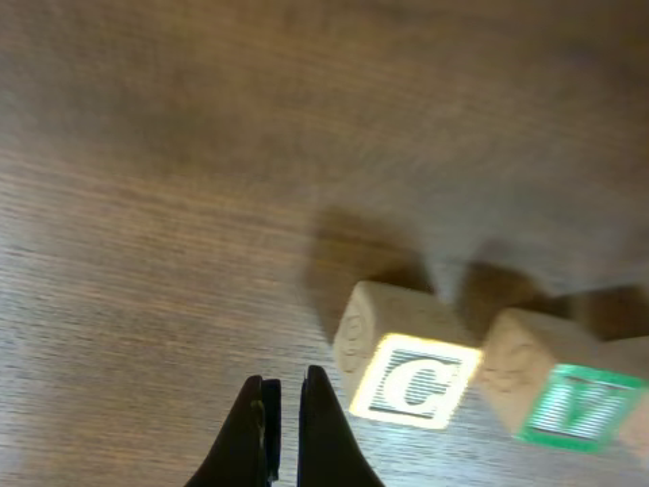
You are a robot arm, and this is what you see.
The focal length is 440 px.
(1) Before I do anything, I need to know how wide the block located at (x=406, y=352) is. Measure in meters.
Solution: 0.043 meters
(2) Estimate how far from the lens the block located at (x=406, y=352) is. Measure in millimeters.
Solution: 119 millimeters
